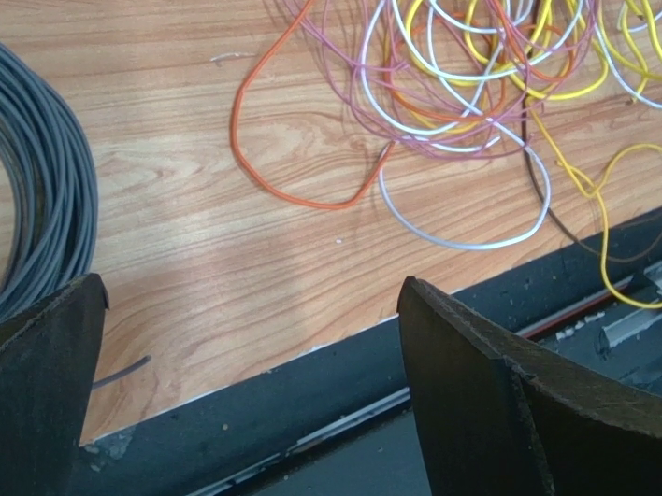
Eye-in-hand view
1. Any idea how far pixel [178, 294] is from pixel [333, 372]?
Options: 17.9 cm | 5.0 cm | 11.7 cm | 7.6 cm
7.6 cm
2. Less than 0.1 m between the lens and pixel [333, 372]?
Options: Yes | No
No
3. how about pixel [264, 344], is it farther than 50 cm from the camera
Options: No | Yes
No
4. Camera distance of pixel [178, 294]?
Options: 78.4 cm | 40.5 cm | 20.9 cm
20.9 cm
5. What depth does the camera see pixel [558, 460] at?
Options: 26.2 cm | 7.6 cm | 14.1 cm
7.6 cm
